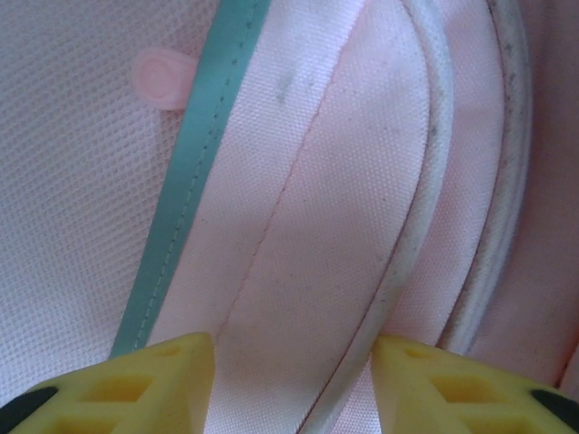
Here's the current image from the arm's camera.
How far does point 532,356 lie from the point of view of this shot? 0.094 m from the camera.
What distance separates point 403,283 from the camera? Estimated at 0.089 m.
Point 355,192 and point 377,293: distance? Roughly 0.026 m.
